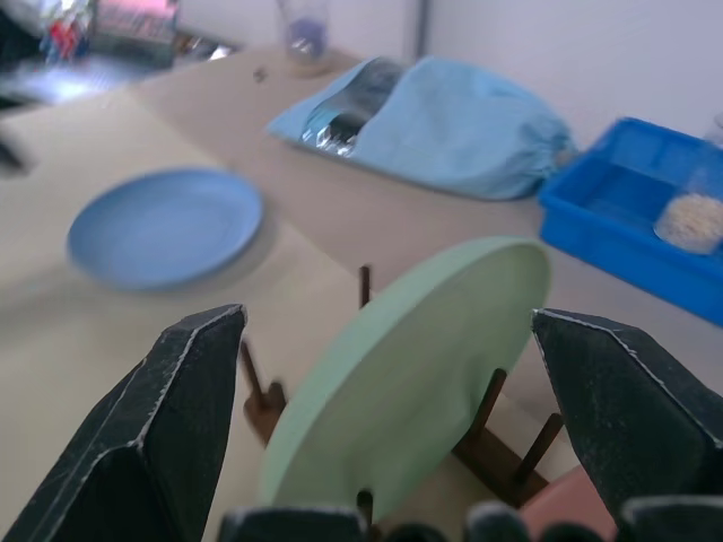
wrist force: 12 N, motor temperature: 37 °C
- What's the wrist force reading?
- The wrist force reads 12 N.
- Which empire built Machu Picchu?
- The Inca Empire built Machu Picchu.
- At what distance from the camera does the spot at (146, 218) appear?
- 47.9cm.
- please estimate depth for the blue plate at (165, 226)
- 46.8cm.
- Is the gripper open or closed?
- The gripper is open.
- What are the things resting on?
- They are on a beige tabletop.
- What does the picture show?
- A gripper's two dark fingers are on either side of a pale green plate standing in a brown wooden rack, with a blue plate, a light blue bag and a blue tray behind it.
